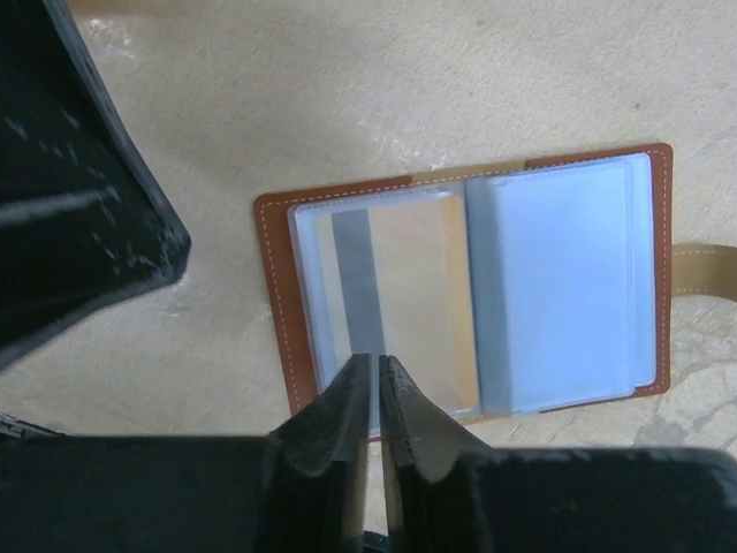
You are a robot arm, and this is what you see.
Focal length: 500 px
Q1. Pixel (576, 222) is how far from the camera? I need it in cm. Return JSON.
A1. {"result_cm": 18.4}

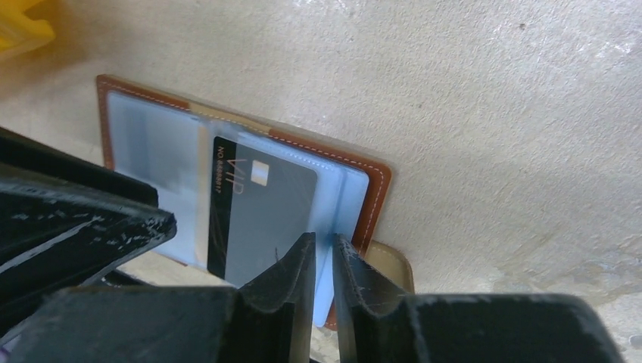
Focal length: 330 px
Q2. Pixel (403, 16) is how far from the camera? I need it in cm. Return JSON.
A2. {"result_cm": 12.0}

